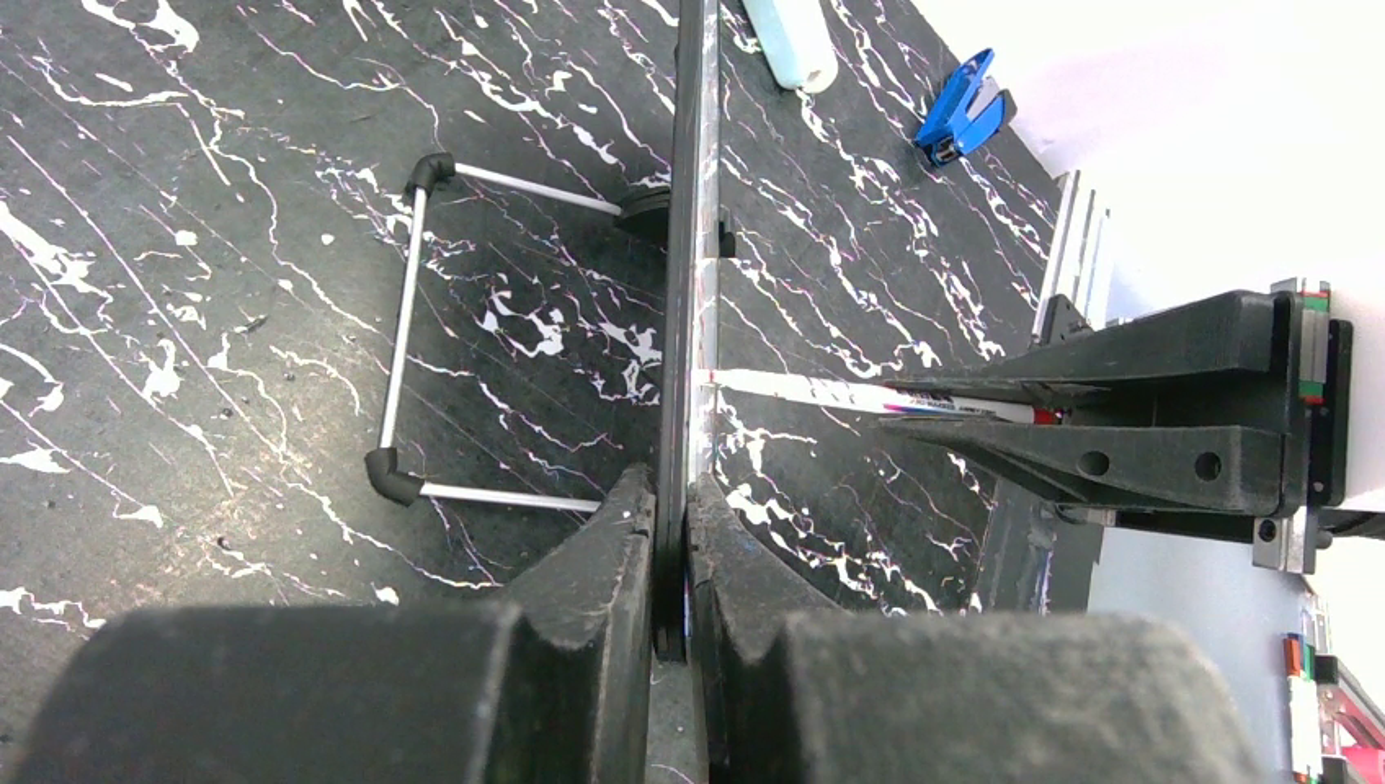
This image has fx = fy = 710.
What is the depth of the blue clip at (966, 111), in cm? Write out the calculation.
Physical size ≈ 5.8 cm
Opposite edges: (944, 87), (989, 138)
Size in pixels = √((989 − 944)² + (138 − 87)²) = 68 px
Distance = focal length × physical size / size in pixels = 710 × 5.8 / 68 = 60.6 cm
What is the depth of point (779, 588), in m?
0.082
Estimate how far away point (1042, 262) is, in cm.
64.7
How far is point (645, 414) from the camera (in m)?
0.353
